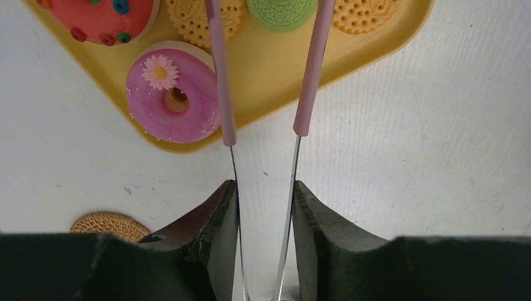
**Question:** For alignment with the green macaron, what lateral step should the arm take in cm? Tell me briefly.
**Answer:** For the green macaron: 0.9 cm right.

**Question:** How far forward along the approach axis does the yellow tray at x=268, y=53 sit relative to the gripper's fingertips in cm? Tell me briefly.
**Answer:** That'd be 9.2 cm.

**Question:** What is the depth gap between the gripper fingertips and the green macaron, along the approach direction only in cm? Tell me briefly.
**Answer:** Roughly 9.1 cm ahead of the tips.

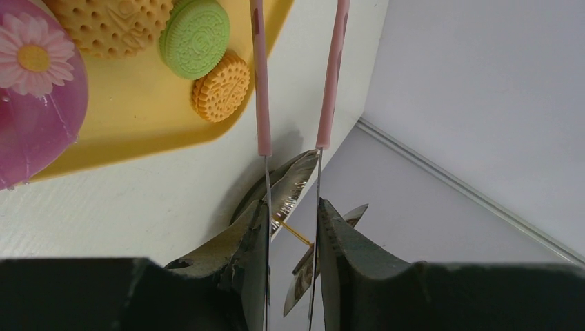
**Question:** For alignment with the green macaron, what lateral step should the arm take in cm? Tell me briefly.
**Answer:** For the green macaron: 5.3 cm left.

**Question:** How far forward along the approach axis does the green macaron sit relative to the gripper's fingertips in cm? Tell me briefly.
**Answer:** That'd be 7.0 cm.

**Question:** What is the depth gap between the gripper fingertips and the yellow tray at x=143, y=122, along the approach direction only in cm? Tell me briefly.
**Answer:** Roughly 4.8 cm ahead of the tips.

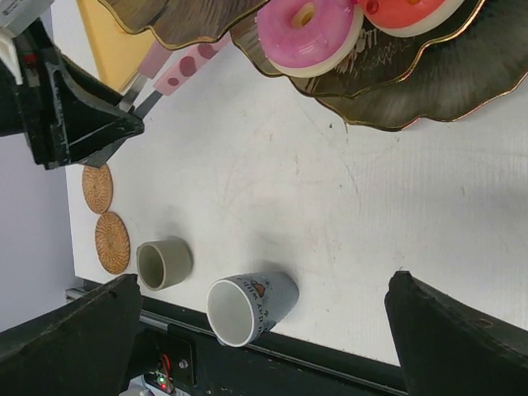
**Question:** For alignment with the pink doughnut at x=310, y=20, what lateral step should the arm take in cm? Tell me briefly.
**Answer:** For the pink doughnut at x=310, y=20: 2.7 cm right.

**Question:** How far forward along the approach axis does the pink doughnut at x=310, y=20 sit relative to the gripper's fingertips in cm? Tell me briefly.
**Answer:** That'd be 17.6 cm.

